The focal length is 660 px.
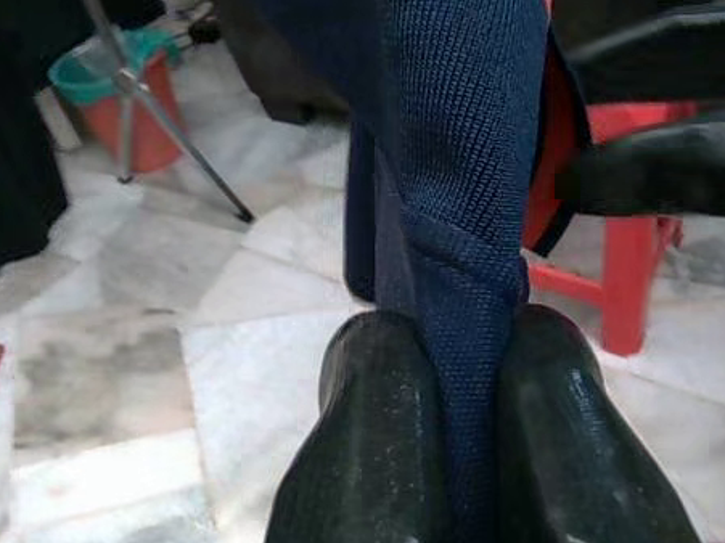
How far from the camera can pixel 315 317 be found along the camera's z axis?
3.981 feet

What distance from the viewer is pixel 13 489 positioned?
3.516 feet

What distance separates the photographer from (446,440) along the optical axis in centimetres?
7.2

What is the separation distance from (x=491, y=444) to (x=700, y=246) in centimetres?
131.6

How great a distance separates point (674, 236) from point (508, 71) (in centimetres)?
130.1

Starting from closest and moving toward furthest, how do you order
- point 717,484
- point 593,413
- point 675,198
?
point 593,413, point 675,198, point 717,484

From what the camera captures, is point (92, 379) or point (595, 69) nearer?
point (595, 69)

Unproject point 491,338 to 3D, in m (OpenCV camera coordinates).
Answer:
(0.015, 0.008, 0.076)

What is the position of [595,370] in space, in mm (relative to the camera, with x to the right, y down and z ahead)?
(27, 12, 74)

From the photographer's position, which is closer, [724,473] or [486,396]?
[486,396]

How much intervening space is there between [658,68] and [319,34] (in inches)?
5.92

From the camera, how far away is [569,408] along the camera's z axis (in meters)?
0.064

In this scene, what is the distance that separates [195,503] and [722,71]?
0.962m

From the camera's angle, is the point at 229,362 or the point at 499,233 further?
the point at 229,362

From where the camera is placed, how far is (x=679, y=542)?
56 mm

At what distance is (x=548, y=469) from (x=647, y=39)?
0.186 metres

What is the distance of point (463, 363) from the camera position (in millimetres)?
75

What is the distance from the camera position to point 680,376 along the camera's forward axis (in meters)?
1.021

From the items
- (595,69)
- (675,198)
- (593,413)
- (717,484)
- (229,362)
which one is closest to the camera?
(593,413)

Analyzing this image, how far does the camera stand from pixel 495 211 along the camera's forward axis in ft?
0.260

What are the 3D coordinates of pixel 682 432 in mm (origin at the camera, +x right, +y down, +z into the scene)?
(488, 246, 951)

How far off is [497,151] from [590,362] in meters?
0.028

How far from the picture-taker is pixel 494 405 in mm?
73
